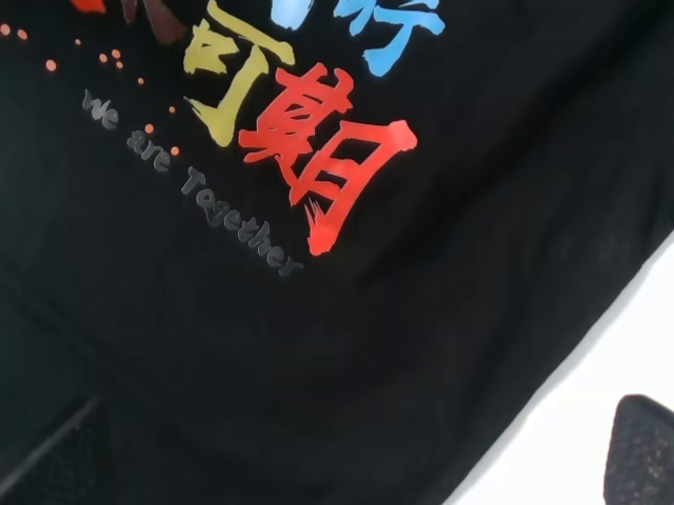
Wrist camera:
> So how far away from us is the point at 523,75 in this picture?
25.2 cm.
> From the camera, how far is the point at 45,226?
31.4 cm.
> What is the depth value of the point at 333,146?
27.5 cm.
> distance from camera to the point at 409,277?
27.5 cm.
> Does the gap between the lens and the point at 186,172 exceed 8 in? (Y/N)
Y.
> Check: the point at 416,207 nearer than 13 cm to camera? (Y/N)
N.
